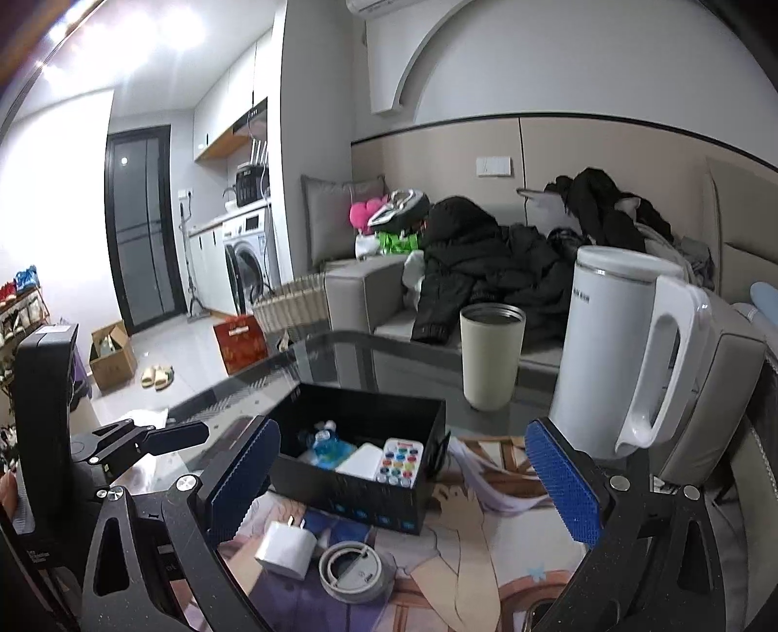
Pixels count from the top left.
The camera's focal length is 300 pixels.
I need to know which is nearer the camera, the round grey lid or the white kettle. round grey lid
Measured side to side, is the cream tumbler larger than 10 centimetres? No.
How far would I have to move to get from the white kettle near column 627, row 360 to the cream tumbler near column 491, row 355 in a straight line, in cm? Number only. 16.2
